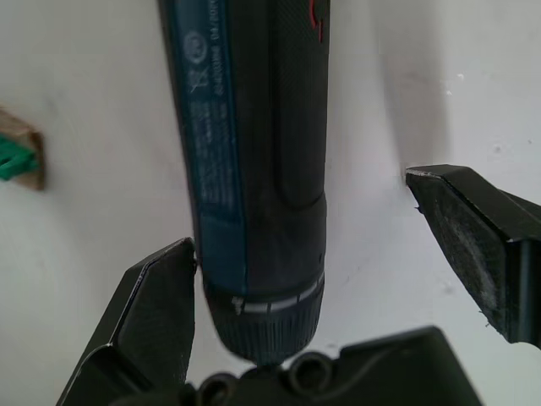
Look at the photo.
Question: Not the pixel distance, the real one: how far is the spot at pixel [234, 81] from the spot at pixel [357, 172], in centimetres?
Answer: 5.5 cm

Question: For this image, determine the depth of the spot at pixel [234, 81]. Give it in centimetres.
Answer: 6.7 cm

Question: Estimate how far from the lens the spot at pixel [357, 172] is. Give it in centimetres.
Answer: 10.6 cm

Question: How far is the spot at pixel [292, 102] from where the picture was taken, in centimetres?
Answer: 7.1 cm

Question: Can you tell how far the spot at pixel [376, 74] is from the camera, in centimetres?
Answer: 9.5 cm

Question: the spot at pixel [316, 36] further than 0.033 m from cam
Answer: yes

